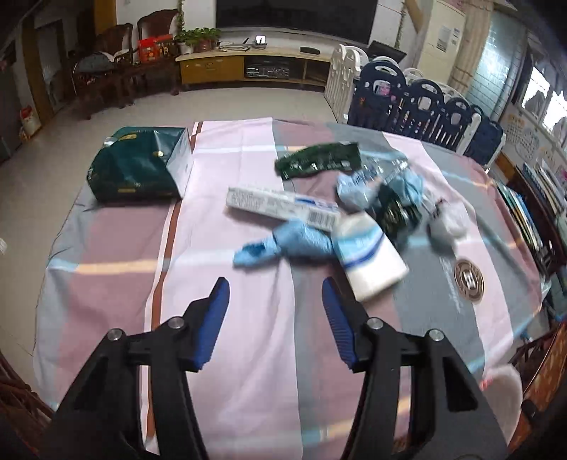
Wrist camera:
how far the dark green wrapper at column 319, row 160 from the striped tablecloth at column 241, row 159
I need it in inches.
4.9 in.
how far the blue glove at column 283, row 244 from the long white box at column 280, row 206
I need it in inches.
1.9 in.
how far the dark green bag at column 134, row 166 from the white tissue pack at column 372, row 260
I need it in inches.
12.2 in.
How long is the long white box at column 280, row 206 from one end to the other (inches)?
5.2 in.
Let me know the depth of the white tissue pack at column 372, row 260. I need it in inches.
8.2 in.
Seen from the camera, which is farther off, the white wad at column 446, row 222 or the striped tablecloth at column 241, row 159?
The striped tablecloth.
